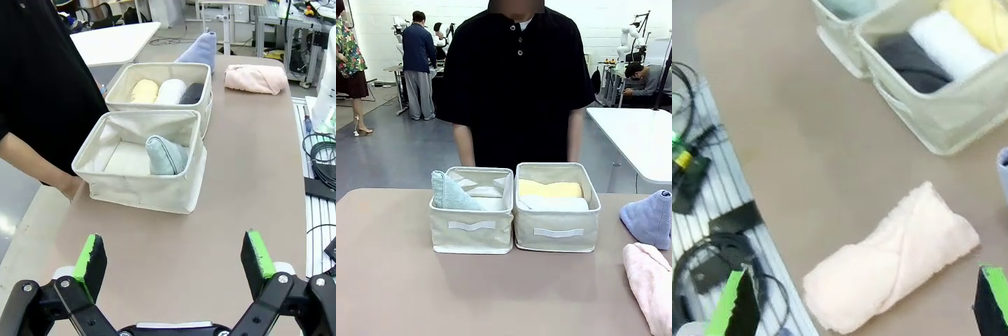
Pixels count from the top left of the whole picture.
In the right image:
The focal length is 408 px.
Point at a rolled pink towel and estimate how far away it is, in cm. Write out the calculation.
Position in the image: (890, 256)
Edge pixels: (817, 318), (952, 212)
Size in pixels = sqrt((952 - 817)^2 + (318 - 212)^2) = 172 px
Physical size ≈ 21.0 cm
Depth = focal length * physical size / size in pixels = 408 * 21.0 / 172 = 49.8 cm
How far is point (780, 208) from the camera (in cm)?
64.9
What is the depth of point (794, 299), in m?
0.710
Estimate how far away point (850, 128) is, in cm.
69.0
